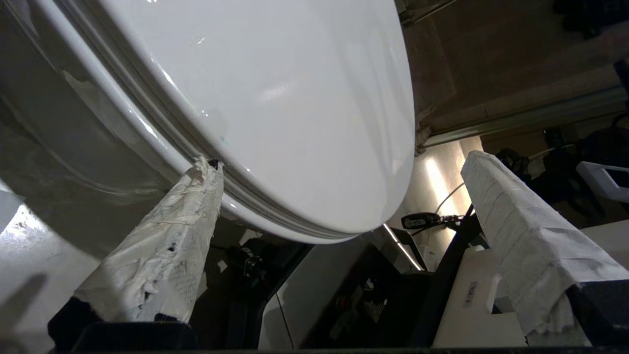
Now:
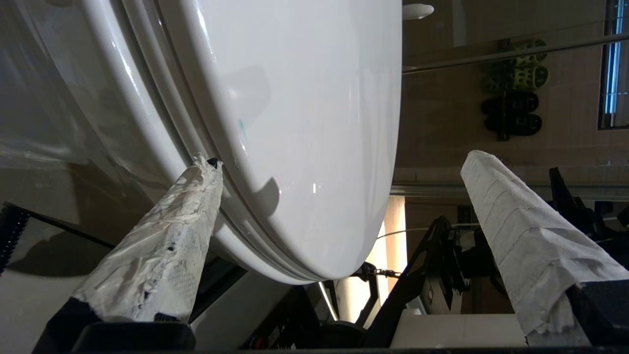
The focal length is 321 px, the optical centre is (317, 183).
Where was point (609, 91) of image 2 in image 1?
out of view
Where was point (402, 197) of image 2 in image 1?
[477, 137]
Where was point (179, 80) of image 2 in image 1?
[175, 125]
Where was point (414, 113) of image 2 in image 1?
[473, 43]
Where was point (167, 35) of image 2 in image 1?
[157, 99]
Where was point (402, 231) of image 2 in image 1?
hidden
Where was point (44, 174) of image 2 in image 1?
[151, 203]
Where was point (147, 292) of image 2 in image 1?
on the gripper
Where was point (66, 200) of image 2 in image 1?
hidden
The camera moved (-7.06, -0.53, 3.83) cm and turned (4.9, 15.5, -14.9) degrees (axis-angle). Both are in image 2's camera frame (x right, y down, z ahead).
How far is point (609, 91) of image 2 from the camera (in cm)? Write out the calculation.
In image 1: out of view, so can't triangulate
Depth ~ 127.0 cm
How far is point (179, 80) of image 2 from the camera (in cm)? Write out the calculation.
In image 1: (175, 125)
Lens distortion: small
With the camera's turn undone = (175, 125) rotated by (-4.9, -15.5, 14.9) degrees = (80, 93)
Disparity in x = 80 - 179 = -99 px
Pixels from centre = 80 - 317 = -237 px
Depth = (focal length * move right - pixels from centre * move ahead) / disparity = (321 * (-7.06) - (-237) * 3.83) / (-99) = (-2266.26 - (-907.71)) / (-99) = -1358.55 / (-99) = 13.7 cm
